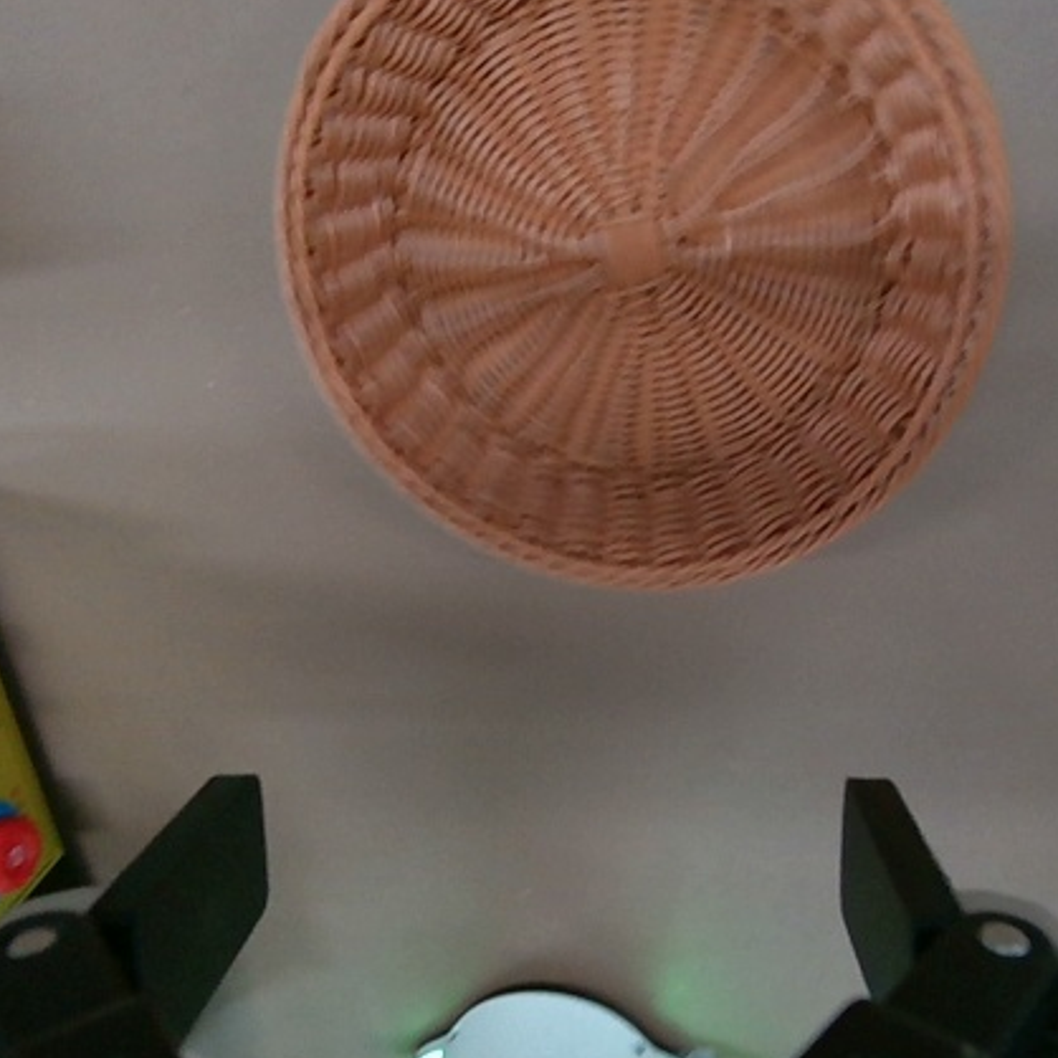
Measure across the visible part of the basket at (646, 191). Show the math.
Real size: about 28.5 cm
Edges: (282, 221), (1008, 221)
Apparent size = 1008 - 282 = 726 px
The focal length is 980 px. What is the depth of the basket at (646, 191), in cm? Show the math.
Distance from the camera = focal length * real size / apparent size = 980 * 28.5 / 726 = 38.5 cm
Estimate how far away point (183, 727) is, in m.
0.586
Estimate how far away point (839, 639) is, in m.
0.509
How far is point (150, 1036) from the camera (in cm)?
8.4
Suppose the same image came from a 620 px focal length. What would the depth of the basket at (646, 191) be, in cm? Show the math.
Distance from the camera = focal length * real size / apparent size = 620 * 28.5 / 726 = 24.3 cm
